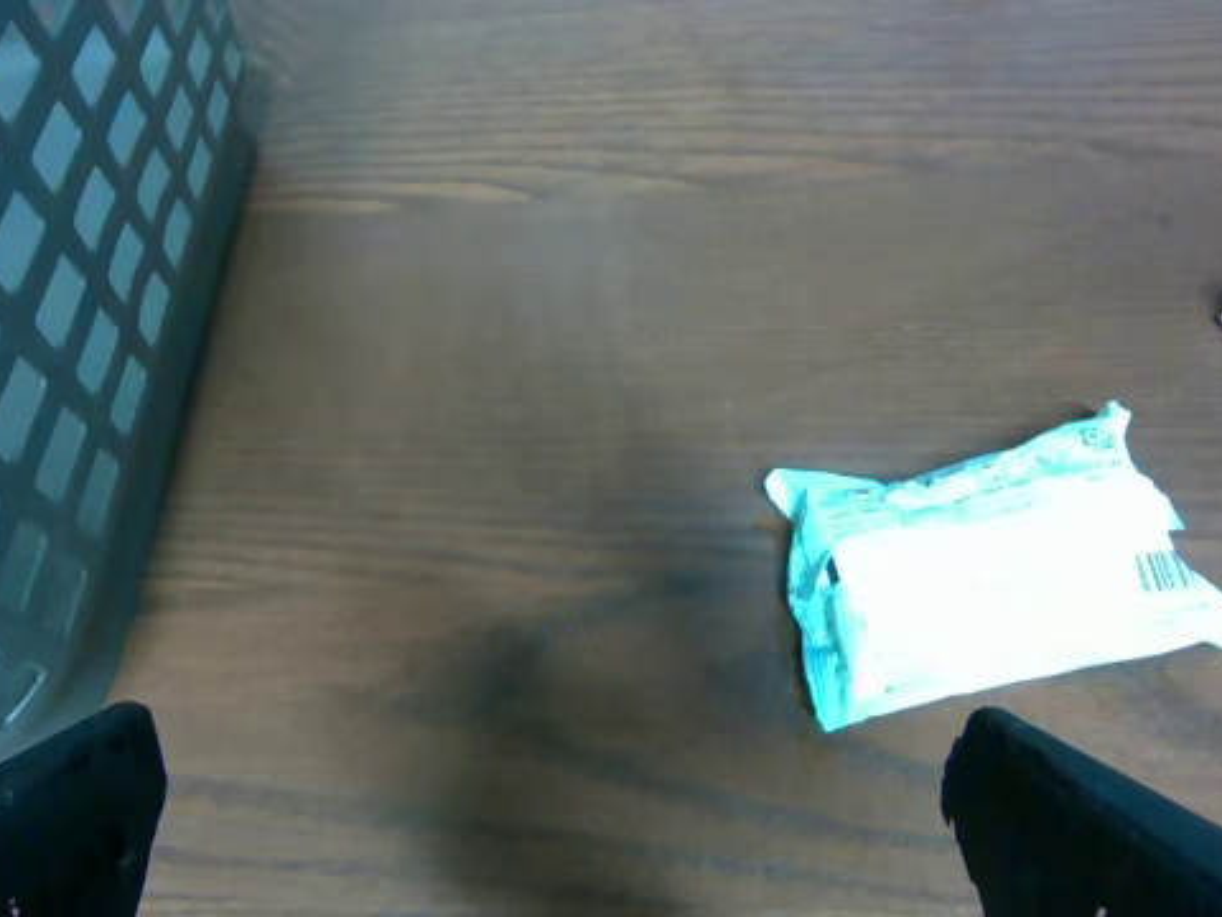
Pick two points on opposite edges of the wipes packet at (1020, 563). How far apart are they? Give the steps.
Actual size ≈ 6.7 cm
Edges: (999, 454), (1043, 676)
Size in the image = √((1043 - 999)² + (676 - 454)²) = 226 px
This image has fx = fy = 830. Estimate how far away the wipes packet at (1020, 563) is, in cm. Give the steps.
Distance from the camera = focal length · actual size / size in the image = 830 · 6.7 / 226 = 24.6 cm
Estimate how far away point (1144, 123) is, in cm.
35.0
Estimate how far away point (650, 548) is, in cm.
27.8
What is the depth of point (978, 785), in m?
0.089
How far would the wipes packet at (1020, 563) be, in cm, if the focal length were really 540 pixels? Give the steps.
Distance from the camera = focal length · actual size / size in the image = 540 · 6.7 / 226 = 16.0 cm
